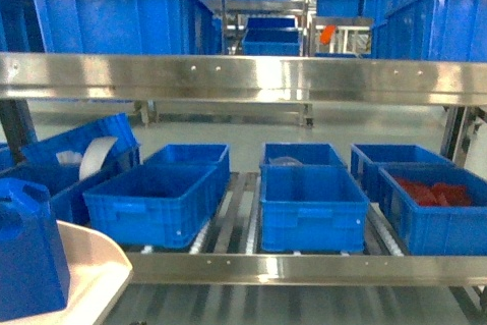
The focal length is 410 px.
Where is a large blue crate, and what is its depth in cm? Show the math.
Position in the image: (327, 222)
Endpoints: (262, 208), (367, 208)
Span in pixels = 367 - 262 = 105 px
Actual span ≈ 31.6 cm
Distance from the camera = focal length × actual span / span in pixels = 410 × 31.6 / 105 = 123.4 cm
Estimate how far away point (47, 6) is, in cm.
89.7
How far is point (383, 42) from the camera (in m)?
1.48
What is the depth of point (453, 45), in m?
0.94
